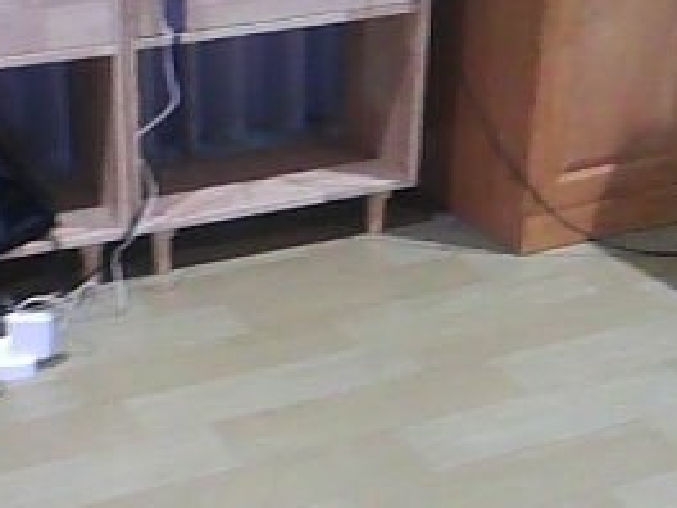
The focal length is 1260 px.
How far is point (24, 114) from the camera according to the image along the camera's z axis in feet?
7.93

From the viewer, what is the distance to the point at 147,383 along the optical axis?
1975mm

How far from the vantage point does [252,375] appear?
2.01 m

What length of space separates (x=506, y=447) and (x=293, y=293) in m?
0.58

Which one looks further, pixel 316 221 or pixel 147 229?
pixel 316 221

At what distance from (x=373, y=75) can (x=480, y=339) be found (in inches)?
26.09

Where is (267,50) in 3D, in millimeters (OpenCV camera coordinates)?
(-146, -420, 2653)

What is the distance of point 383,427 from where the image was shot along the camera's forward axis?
188.8cm

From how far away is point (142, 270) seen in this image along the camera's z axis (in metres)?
2.36

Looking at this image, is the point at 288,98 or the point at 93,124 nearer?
the point at 93,124

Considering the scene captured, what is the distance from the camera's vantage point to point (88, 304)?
2.22m

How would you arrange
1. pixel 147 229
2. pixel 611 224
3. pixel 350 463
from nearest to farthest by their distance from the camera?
pixel 350 463 → pixel 147 229 → pixel 611 224

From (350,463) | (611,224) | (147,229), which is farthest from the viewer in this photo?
(611,224)

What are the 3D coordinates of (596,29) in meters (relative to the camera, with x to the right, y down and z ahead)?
(0.439, -0.388, 2.338)

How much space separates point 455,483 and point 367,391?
0.27 metres

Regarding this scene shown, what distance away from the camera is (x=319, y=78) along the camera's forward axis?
2.72 meters

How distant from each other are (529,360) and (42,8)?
0.96m

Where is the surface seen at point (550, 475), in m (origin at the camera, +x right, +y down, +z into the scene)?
(0.284, 0.304, 1.790)

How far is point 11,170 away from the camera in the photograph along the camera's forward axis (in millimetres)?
2161

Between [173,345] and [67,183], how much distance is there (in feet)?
1.58

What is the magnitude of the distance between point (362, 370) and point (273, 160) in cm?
68.0

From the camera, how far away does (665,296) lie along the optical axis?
2.32 metres

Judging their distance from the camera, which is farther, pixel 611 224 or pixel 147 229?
pixel 611 224
